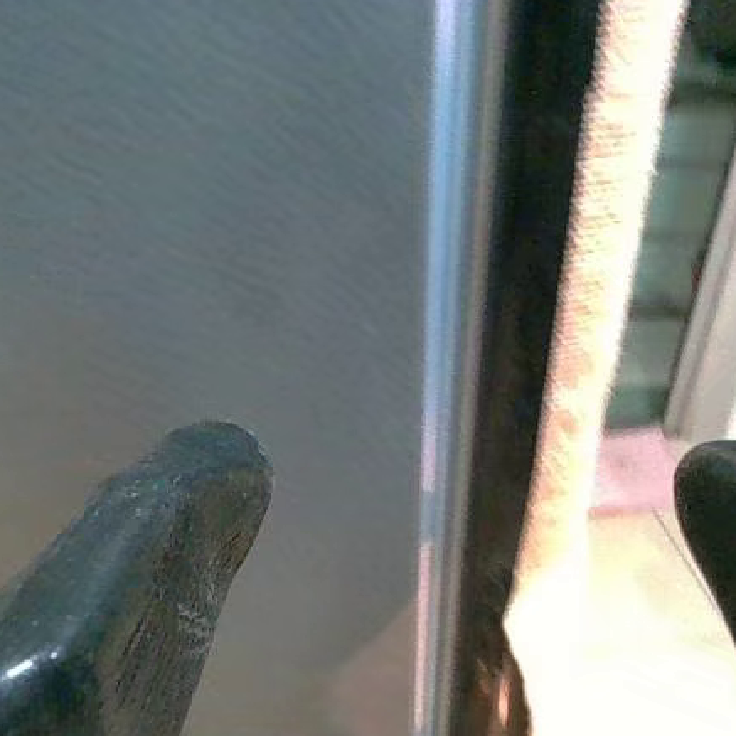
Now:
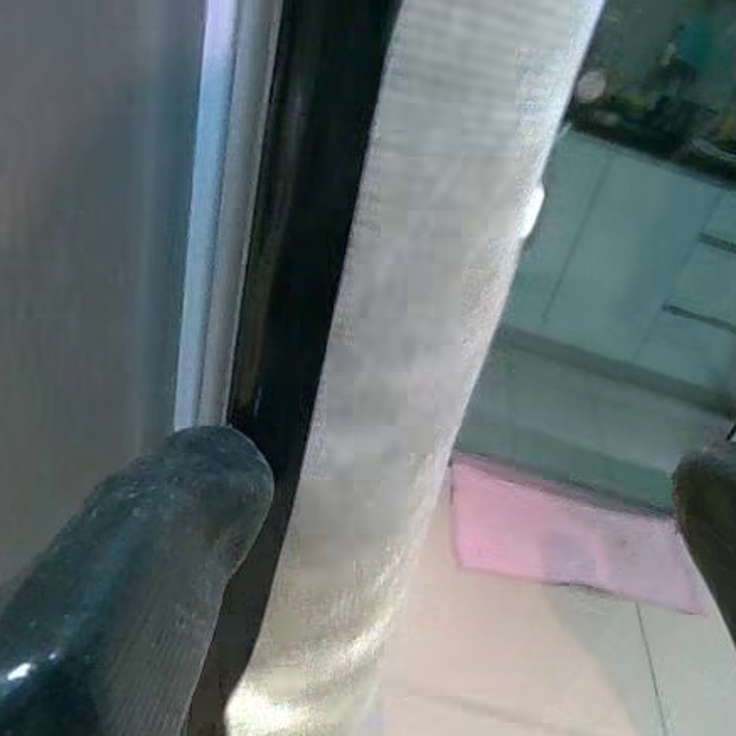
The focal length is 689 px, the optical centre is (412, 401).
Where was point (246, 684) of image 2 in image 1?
[540, 588]
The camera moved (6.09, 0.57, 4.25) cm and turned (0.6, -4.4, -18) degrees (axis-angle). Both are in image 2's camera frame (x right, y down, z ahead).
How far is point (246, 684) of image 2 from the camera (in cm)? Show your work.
Same point in image 1: (540, 588)
Lens distortion: small
Corrected for the turn = (540, 588) rotated by (-0.6, 4.4, 18) degrees = (528, 638)
Parallax in x = 528 - 246 = 282 px
Pixels from centre = 528 - 412 = 116 px
Depth = (focal length * move right - pixels from centre * move ahead) / parallax = (689 * 6.09 - 116 * 4.25) / 282 = (4196.01 - 493) / 282 = 3703.01 / 282 = 13.1 cm
